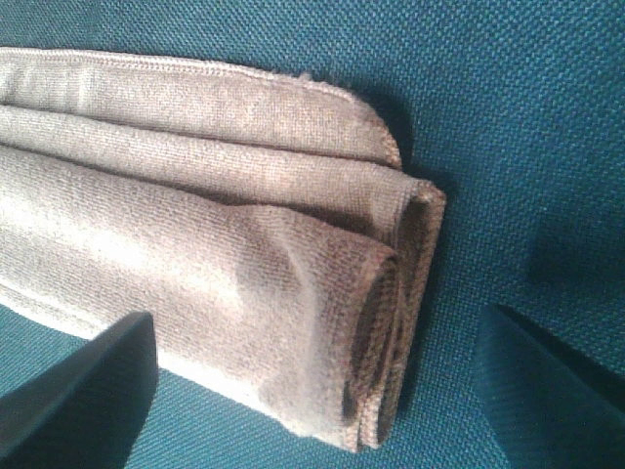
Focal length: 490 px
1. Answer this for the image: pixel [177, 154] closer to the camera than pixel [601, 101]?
No.
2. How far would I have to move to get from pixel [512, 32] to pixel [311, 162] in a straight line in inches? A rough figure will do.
3 inches.
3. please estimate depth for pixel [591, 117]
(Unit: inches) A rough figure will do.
5 inches.
